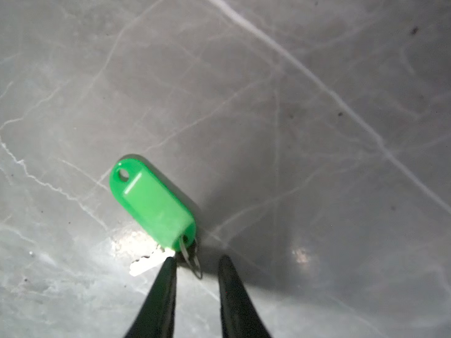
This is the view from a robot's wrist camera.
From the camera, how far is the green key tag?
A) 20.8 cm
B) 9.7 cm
B
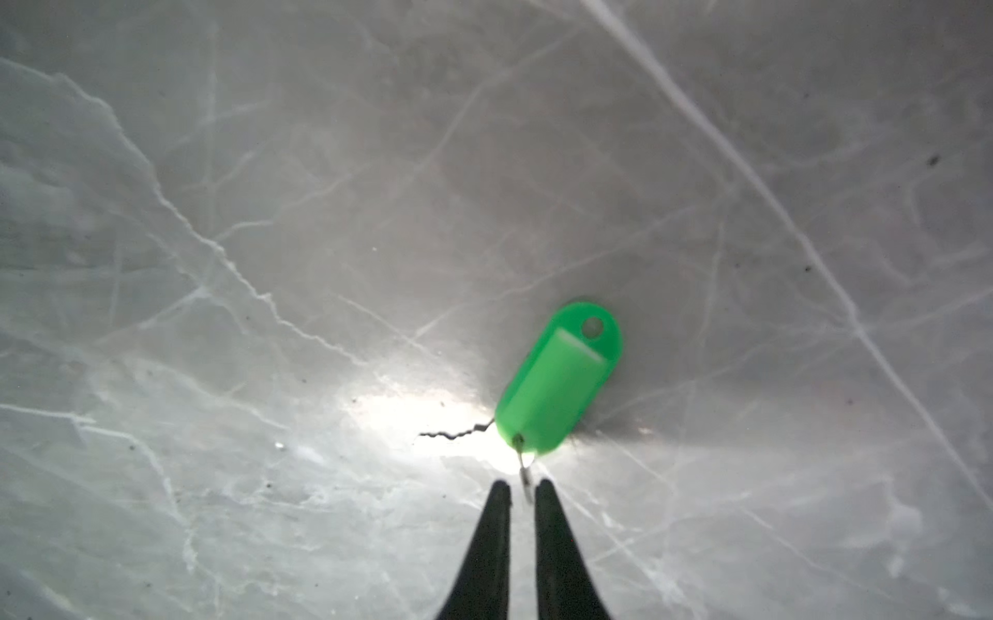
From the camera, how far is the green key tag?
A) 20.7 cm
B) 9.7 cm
B
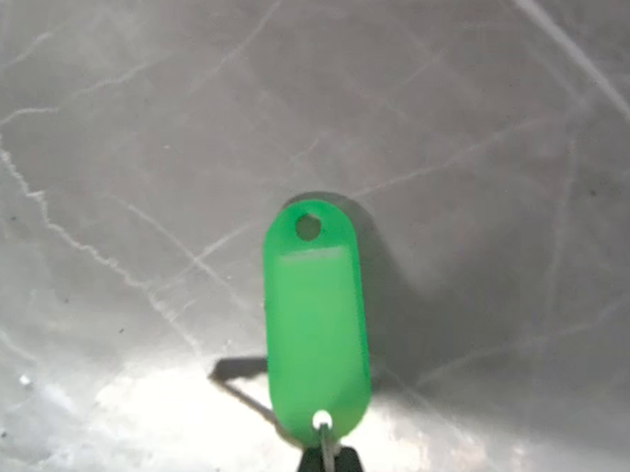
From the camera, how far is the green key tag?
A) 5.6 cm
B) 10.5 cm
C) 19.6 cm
B
